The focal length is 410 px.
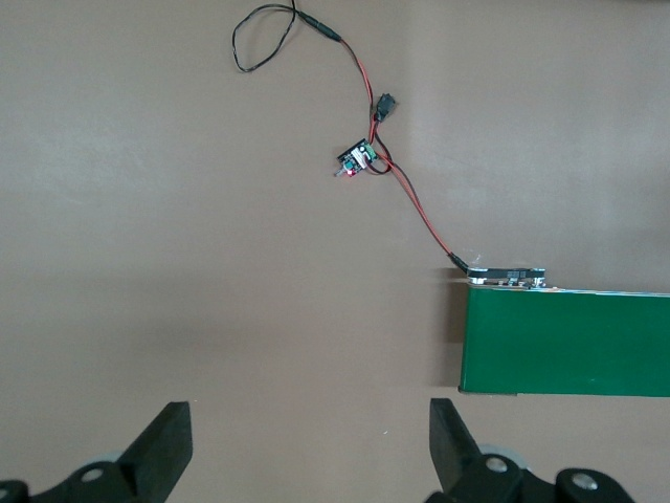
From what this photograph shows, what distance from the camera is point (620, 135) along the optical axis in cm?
60.9

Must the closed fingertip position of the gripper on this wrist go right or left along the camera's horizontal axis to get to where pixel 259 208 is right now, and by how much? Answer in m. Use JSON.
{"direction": "left", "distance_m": 0.108}

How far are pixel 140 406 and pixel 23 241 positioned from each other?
0.304 m

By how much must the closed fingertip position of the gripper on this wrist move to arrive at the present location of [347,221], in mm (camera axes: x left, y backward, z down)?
(-23, -447, -114)

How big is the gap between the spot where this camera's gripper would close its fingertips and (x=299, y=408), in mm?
511

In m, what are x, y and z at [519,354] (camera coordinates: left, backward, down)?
(-0.256, -0.570, 0.139)

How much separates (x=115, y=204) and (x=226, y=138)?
0.631ft

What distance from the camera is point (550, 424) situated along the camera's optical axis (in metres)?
0.656

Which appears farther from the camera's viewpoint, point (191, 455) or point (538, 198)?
point (538, 198)

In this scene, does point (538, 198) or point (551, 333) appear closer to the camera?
point (551, 333)

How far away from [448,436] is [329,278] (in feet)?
1.638

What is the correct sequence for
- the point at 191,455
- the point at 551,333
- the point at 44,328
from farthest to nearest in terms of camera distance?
the point at 44,328, the point at 551,333, the point at 191,455

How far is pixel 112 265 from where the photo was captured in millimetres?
608

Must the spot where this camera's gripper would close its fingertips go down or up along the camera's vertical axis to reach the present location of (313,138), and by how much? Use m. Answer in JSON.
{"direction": "up", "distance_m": 0.235}

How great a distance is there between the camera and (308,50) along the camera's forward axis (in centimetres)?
58.3

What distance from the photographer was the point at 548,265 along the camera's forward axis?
627mm

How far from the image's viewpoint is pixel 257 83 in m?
0.586

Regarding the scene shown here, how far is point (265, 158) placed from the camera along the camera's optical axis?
1.962 ft

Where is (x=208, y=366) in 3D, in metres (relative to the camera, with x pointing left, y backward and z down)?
(0.201, -0.628, 0.171)

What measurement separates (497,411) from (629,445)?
0.232 meters

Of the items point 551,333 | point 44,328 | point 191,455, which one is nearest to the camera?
point 191,455

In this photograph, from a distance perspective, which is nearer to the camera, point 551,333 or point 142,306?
point 551,333

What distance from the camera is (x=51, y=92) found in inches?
22.77

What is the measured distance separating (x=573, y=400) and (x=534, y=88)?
0.495 metres

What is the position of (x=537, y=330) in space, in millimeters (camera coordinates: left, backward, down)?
(-279, -566, 105)

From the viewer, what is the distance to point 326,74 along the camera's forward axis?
58.8cm

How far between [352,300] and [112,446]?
44.6cm
